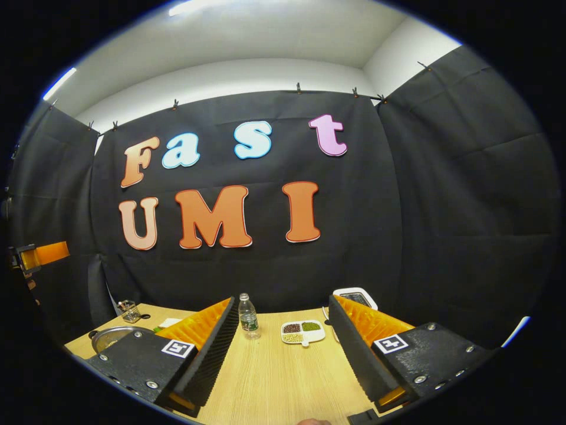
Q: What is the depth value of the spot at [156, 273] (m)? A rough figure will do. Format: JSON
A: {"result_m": 0.76}
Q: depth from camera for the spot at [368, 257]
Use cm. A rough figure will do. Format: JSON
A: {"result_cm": 83}
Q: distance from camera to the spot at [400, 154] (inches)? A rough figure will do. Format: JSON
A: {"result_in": 34}
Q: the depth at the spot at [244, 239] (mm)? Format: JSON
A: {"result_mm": 806}
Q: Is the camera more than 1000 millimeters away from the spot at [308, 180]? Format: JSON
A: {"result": false}
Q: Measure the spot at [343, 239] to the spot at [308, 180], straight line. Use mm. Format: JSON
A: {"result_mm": 345}
